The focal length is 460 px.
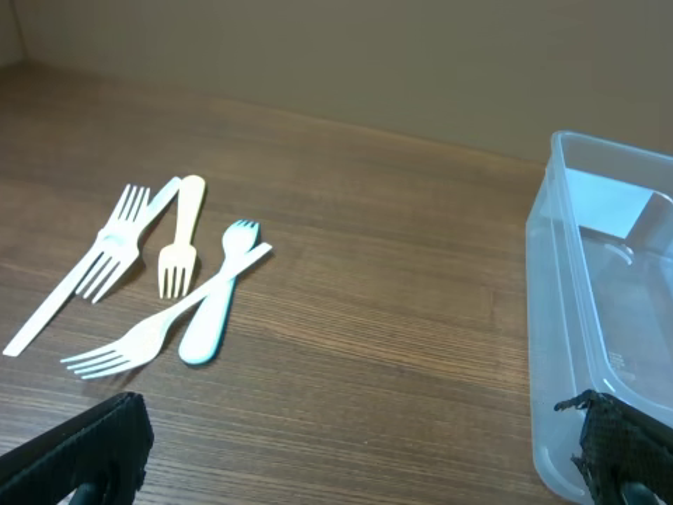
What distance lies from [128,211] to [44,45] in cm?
41.1

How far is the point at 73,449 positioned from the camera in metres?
0.075

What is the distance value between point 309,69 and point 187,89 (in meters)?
0.175

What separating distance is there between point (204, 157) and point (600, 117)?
472 millimetres

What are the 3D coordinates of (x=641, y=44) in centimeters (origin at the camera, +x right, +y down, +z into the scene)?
(34.0, -23.2, 48.0)

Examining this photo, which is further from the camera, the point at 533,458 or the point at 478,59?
the point at 478,59

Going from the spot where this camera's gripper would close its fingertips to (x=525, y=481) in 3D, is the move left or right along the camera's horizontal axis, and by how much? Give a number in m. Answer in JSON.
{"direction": "right", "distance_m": 0.101}

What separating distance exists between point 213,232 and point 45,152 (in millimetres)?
212

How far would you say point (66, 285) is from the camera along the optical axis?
326 mm

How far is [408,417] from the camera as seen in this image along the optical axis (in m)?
0.273

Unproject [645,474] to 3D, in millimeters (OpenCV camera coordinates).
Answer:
(51, 37, 71)

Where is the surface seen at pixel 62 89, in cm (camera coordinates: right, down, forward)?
(-34.0, -20.3, 58.7)

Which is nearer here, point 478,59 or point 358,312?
point 358,312

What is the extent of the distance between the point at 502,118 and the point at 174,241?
1.388ft

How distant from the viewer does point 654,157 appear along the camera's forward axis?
1.283ft

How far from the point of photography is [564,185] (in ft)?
1.080

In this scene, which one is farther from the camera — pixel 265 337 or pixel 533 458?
pixel 265 337

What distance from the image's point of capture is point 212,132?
53.9 centimetres

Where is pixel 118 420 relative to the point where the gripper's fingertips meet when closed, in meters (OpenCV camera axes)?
(-0.046, -0.003, -0.008)

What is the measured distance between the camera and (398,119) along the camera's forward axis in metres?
0.597

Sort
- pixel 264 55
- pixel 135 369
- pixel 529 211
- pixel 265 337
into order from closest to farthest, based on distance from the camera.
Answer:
pixel 135 369, pixel 265 337, pixel 529 211, pixel 264 55

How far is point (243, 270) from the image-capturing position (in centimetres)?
35.7

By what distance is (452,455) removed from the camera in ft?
0.841

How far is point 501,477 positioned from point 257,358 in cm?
16.2

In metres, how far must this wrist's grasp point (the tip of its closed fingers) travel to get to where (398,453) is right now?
0.181

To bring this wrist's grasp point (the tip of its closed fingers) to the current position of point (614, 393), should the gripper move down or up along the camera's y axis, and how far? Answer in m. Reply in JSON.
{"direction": "down", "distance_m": 0.024}

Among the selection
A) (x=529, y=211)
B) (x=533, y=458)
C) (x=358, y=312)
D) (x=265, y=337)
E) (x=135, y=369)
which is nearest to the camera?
(x=533, y=458)
